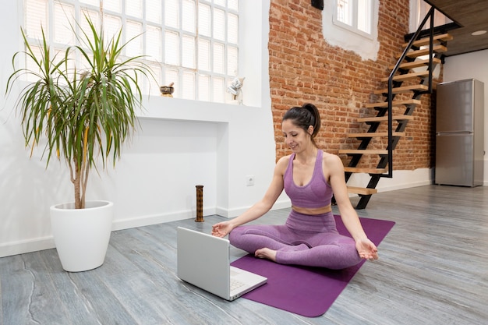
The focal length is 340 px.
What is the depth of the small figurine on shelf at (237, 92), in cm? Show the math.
Opposite edges: (237, 76), (234, 104)
Actual size ≈ 29.0 cm
Size in pixels = √((237 - 234)² + (104 - 76)²) = 28 px
Depth = focal length · actual size / size in pixels = 340 · 29.0 / 28 = 352.1 cm
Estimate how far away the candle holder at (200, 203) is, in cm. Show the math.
Opposite edges: (199, 184), (199, 222)
Actual size ≈ 36.5 cm
Size in pixels = 222 - 184 = 38 px
Depth = focal length · actual size / size in pixels = 340 · 36.5 / 38 = 326.6 cm
